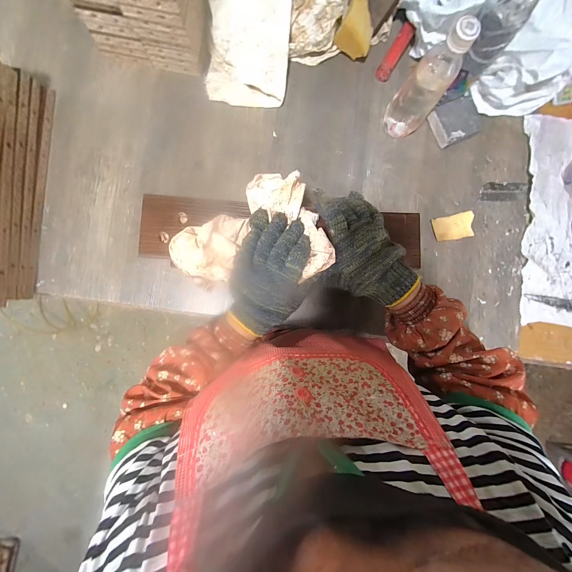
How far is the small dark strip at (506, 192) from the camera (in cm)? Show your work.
Edge pixels: (480, 192), (527, 191)
Physical size ≈ 9.2 cm
Size in pixels = √((527 - 480)² + (192 - 191)²) = 47 px
Focal length ≈ 240 px
Distance = focal length × physical size / size in pixels = 240 × 9.2 / 47 = 47.0 cm
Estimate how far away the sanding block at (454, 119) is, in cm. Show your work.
Edge pixels: (431, 131), (477, 112)
Physical size ≈ 9.3 cm
Size in pixels = √((477 - 431)² + (131 - 112)²) = 50 px
Distance = focal length × physical size / size in pixels = 240 × 9.3 / 50 = 44.6 cm
